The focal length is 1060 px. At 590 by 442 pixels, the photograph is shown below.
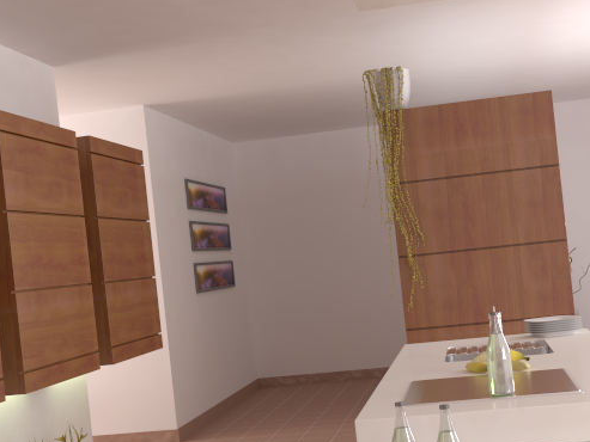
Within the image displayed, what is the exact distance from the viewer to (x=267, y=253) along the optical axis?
10702mm

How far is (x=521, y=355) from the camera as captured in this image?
3.56 m

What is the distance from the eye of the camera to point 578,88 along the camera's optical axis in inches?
373

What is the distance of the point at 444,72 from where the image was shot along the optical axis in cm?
780

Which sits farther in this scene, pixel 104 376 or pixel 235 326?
pixel 235 326

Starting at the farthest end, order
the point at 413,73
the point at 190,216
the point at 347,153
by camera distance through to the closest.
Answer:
the point at 347,153 > the point at 190,216 > the point at 413,73

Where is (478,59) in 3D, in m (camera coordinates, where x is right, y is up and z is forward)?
(1.26, 1.12, 7.40)

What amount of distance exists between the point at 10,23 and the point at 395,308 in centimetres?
618

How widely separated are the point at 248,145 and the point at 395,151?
5.10m

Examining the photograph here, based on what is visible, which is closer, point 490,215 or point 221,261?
point 490,215

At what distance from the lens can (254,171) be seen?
10747 millimetres

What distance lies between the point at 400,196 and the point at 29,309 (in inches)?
86.2

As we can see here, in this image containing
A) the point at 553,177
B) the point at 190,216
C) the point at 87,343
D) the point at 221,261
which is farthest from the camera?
the point at 221,261

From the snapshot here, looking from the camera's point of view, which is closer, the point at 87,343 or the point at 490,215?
the point at 87,343

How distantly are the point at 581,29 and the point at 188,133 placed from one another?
142 inches

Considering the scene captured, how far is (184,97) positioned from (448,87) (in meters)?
2.22

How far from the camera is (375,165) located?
10550mm

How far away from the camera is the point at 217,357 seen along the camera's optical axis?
9.15m

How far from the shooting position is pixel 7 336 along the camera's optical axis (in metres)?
4.42

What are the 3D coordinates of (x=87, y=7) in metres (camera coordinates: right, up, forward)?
(-0.95, 0.98, 4.92)

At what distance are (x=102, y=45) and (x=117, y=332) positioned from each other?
5.06 ft

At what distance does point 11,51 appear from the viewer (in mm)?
5583

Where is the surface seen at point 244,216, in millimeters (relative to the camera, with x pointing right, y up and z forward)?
(-510, 40, 10754)
